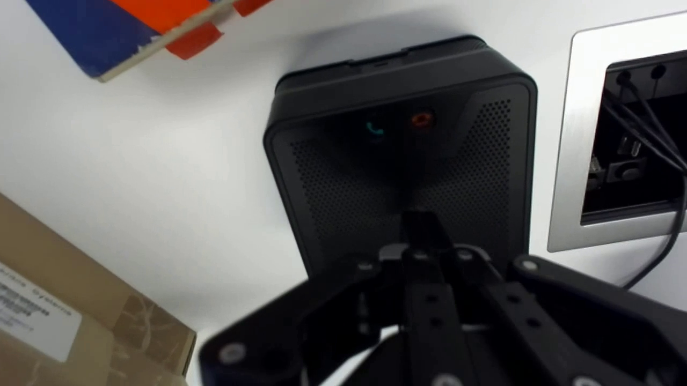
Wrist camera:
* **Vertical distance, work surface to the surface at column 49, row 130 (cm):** 0
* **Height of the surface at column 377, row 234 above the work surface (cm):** 8
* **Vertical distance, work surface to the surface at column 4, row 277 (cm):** 6
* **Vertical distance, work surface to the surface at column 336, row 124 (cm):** 7
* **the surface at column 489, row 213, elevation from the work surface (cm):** 8
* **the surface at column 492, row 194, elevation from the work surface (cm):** 8
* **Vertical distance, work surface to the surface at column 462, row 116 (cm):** 7
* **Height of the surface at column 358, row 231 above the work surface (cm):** 8
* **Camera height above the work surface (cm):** 23
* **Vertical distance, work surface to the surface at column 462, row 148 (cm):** 7
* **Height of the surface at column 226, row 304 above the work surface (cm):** 0
